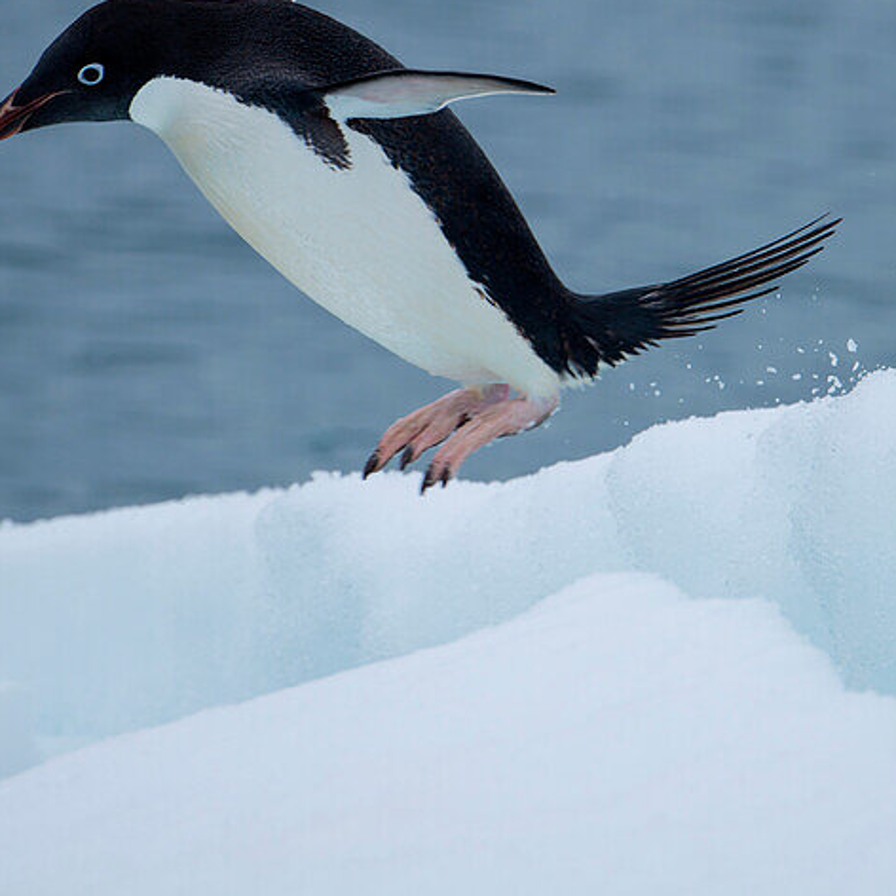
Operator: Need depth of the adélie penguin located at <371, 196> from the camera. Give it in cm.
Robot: 131.2 cm, roughly.
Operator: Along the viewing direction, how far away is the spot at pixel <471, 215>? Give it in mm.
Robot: Approximately 1339 mm.
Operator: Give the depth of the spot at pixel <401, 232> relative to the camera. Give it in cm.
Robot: Roughly 131.9 cm from the viewpoint.
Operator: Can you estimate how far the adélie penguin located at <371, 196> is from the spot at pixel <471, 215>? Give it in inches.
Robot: Looks like 2.4 in.
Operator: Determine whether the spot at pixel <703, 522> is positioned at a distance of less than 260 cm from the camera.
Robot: yep
